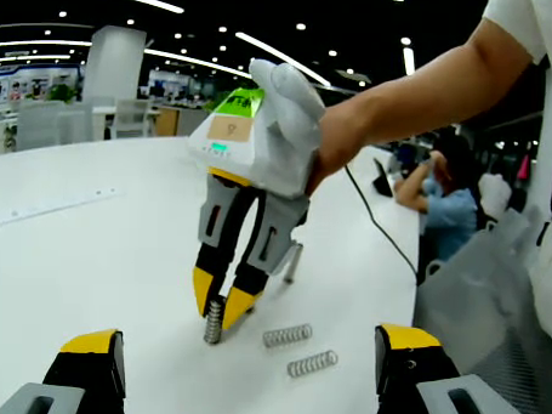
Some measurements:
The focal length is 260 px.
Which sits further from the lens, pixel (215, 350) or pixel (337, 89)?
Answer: Pixel (337, 89).
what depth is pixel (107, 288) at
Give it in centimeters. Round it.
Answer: 24 centimeters.
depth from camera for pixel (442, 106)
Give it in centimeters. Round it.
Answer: 21 centimeters.
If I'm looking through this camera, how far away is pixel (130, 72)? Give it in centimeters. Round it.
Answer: 441 centimeters.
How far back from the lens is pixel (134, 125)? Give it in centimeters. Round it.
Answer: 267 centimeters.
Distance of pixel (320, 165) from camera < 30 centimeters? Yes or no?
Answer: Yes.
